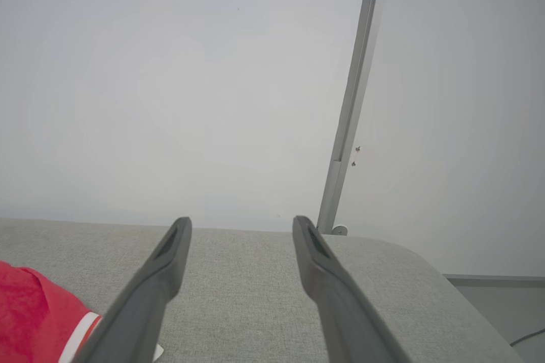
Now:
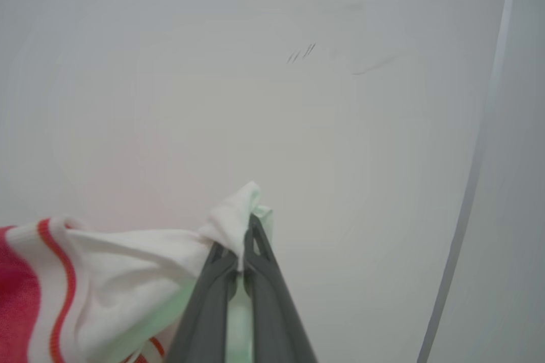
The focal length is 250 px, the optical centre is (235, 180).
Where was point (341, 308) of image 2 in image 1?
[293, 49]
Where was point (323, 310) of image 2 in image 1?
[280, 53]
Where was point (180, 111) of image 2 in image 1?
out of view
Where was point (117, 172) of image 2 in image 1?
out of view
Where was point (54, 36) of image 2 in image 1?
out of view
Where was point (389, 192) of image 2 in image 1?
out of view
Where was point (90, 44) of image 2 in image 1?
out of view
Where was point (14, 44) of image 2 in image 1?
out of view
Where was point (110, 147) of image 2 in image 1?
out of view
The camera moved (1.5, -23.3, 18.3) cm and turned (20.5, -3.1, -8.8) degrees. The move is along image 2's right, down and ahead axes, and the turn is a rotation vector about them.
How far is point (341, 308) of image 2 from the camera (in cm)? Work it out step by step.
Same point in image 1: (293, 49)
Lens distortion: small
With the camera's turn undone = (293, 49) rotated by (-20.5, 3.1, 8.8) degrees = (312, 157)
Shift in y = 157 - 308 = -151 px
Pixels from centre = 157 - 180 = -23 px
Depth = (focal length * move down - pixels from centre * move ahead) / shift = (250 * (-23.3) - (-23) * 18.3) / (-151) = (-5825 - (-420.9)) / (-151) = -5404.1 / (-151) = 35.8 cm
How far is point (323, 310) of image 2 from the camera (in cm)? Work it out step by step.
Same point in image 1: (280, 53)
Lens distortion: small
With the camera's turn undone = (280, 53) rotated by (-20.5, 3.1, 8.8) degrees = (300, 159)
Shift in y = 159 - 310 = -151 px
Pixels from centre = 159 - 180 = -21 px
Depth = (focal length * move down - pixels from centre * move ahead) / shift = (250 * (-23.3) - (-21) * 18.3) / (-151) = (-5825 - (-384.3)) / (-151) = -5440.7 / (-151) = 36.0 cm
